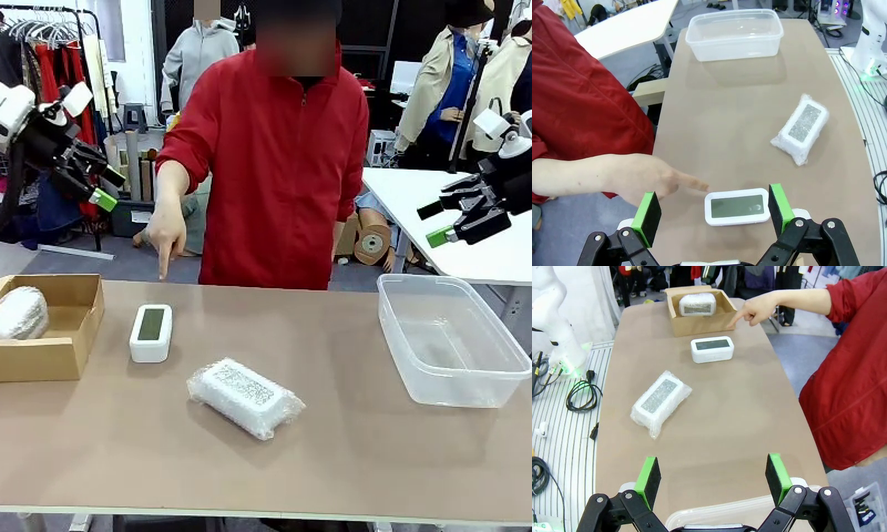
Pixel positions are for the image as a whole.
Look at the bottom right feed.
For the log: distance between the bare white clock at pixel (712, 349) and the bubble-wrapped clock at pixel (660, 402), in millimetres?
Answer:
A string stretched from the bare white clock at pixel (712, 349) to the bubble-wrapped clock at pixel (660, 402) would measure 250 millimetres.
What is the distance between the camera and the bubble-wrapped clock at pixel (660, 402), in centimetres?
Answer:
The z-distance from the camera to the bubble-wrapped clock at pixel (660, 402) is 49.7 centimetres.
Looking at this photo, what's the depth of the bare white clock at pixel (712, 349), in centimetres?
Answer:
The bare white clock at pixel (712, 349) lies at roughly 62.6 centimetres from the camera.
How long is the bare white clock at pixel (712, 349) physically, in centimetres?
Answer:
End to end, the bare white clock at pixel (712, 349) spans about 13.9 centimetres.
